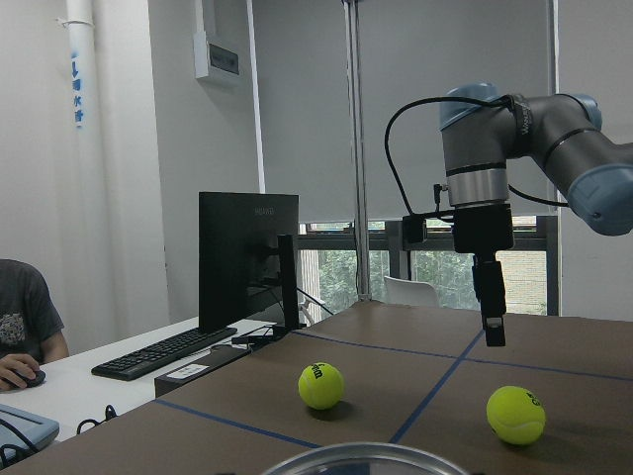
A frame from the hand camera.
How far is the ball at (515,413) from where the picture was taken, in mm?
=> 546 millimeters.
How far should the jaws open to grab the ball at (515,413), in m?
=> 0.066 meters.
